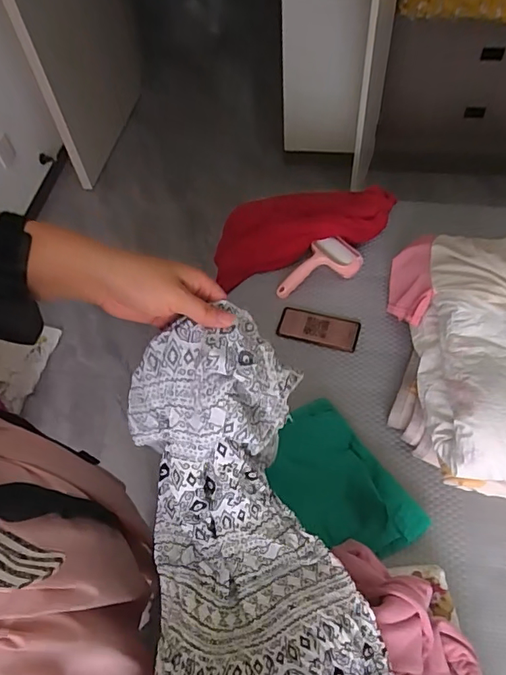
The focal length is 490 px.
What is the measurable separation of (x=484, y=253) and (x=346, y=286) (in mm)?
294

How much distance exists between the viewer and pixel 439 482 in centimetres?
77.4

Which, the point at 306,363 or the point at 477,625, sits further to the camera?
the point at 306,363

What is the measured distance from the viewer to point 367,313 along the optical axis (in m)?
0.985

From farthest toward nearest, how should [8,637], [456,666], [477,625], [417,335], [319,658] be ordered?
1. [417,335]
2. [477,625]
3. [456,666]
4. [319,658]
5. [8,637]

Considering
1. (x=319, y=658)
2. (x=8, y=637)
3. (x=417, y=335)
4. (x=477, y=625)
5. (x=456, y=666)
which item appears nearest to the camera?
(x=8, y=637)

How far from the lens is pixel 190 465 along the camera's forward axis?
461 mm

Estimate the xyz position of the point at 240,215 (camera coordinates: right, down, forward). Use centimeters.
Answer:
(-2.9, -23.2, 107.9)

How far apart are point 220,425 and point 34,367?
1.294m

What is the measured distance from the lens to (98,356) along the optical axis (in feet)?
5.369

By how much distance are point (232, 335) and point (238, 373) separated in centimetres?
3.4

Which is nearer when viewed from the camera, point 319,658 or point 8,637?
point 8,637

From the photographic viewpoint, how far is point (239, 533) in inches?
19.70

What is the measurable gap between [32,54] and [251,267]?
1.168 metres

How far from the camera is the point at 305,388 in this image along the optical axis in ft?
2.971

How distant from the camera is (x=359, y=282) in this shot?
1.041 metres

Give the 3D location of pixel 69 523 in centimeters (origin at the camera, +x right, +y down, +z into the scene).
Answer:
(-16.8, 17.6, 42.1)

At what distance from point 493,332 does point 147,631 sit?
70.0 cm

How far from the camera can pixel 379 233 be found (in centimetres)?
107.8

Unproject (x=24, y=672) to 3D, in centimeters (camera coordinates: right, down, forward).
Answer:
(-19.0, 28.2, 35.9)

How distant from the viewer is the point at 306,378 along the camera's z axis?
911mm

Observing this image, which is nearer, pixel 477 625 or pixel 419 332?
pixel 477 625

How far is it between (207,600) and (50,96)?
1.748 meters
